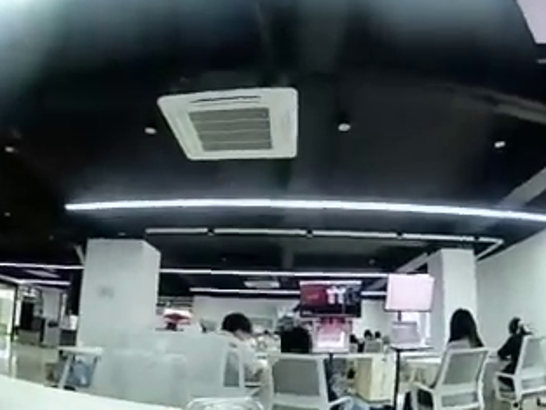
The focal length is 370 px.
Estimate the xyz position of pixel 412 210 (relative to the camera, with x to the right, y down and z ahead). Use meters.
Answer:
(1.724, 0.024, 4.315)

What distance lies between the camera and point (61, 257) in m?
4.54

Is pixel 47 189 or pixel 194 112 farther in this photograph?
pixel 47 189

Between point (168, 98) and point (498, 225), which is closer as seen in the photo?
point (168, 98)

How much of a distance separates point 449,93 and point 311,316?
2439 millimetres

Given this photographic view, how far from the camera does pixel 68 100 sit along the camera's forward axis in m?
2.51

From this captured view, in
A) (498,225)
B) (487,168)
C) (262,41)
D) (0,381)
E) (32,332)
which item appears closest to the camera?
(0,381)

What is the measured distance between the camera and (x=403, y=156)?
3.39 m

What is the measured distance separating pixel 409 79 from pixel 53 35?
96.82 inches

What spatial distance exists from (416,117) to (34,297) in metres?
5.25

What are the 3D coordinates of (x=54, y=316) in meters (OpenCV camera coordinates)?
(-3.066, 1.537, 4.368)

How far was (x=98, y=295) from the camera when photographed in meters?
4.48

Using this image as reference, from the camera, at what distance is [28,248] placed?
4.45 metres

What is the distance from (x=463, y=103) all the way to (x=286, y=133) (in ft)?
4.90

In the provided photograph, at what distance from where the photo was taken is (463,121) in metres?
2.85

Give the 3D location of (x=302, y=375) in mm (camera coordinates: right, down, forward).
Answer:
(233, 1152, 2319)

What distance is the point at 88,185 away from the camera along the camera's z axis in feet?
12.33

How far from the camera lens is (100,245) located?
4.75m

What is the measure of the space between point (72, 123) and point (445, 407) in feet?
12.72

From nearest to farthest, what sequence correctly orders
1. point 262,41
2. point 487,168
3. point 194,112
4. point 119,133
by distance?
1. point 262,41
2. point 194,112
3. point 119,133
4. point 487,168

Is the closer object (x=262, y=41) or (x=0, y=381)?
(x=0, y=381)

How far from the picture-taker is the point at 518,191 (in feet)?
12.57

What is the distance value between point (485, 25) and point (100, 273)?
5119 millimetres
